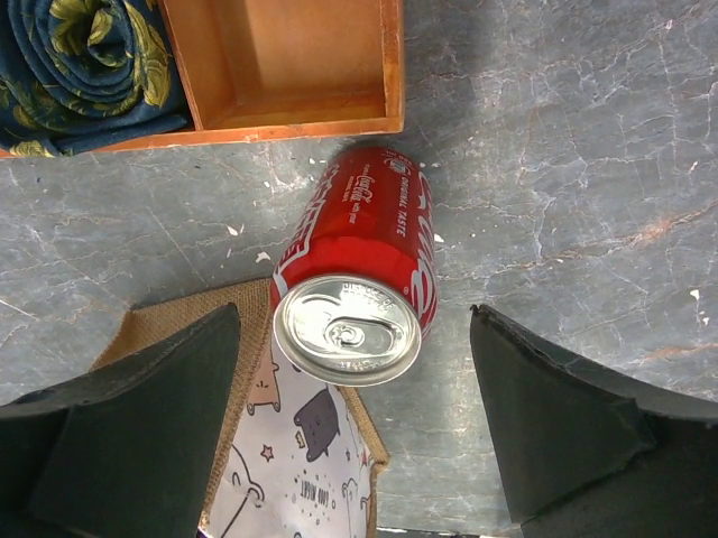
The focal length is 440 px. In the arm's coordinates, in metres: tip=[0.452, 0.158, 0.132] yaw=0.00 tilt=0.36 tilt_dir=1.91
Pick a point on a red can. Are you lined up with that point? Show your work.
Red can: at (358, 279)
Going straight down, the gripper lands at: (354, 312)
Offset right in the picture ≈ 0.001 m
Offset up in the picture ≈ 0.014 m
Picture right, in the arm's axes = (cos(yaw), sin(yaw)) = (cos(0.00), sin(0.00)) = (1.000, 0.000)
Picture up, in the arm's axes = (-sin(yaw), cos(yaw)) = (0.000, 1.000)
Move = offset right · picture right + offset up · picture up = 0.001 · (1.000, 0.000) + 0.014 · (0.000, 1.000) = (0.001, 0.014) m
New position = tip + move = (0.452, 0.158) + (0.001, 0.014) = (0.453, 0.172) m
Length of the move = √(0.001² + 0.014²) = 0.014 m
Lined up (within 0.02 m)? 0.014 < 0.02, so yes
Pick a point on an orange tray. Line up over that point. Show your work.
Orange tray: at (279, 68)
Going straight down, the gripper lands at: (354, 312)
Offset right in the picture ≈ -0.050 m
Offset up in the picture ≈ 0.064 m
Picture right, in the arm's axes = (cos(yaw), sin(yaw)) = (cos(0.00), sin(0.00)) = (1.000, 0.000)
Picture up, in the arm's axes = (-sin(yaw), cos(yaw)) = (0.000, 1.000)
Move = offset right · picture right + offset up · picture up = -0.050 · (1.000, 0.000) + 0.064 · (0.000, 1.000) = (-0.050, 0.064) m
New position = tip + move = (0.452, 0.158) + (-0.050, 0.064) = (0.402, 0.222) m
Length of the move = √((-0.050)² + 0.064²) = 0.081 m
Lined up already (within 0.02 m)? 0.081 ≥ 0.02, so no
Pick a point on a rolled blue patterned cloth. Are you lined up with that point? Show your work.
Rolled blue patterned cloth: at (79, 55)
Going straight down, the gripper lands at: (354, 312)
Offset right in the picture ≈ -0.133 m
Offset up in the picture ≈ 0.072 m
Picture right, in the arm's axes = (cos(yaw), sin(yaw)) = (cos(0.00), sin(0.00)) = (1.000, 0.000)
Picture up, in the arm's axes = (-sin(yaw), cos(yaw)) = (0.000, 1.000)
Move = offset right · picture right + offset up · picture up = -0.133 · (1.000, 0.000) + 0.072 · (0.000, 1.000) = (-0.133, 0.072) m
New position = tip + move = (0.452, 0.158) + (-0.133, 0.072) = (0.319, 0.230) m
Length of the move = √((-0.133)² + 0.072²) = 0.151 m
Lined up (within 0.02 m)? 0.151 ≥ 0.02, so no
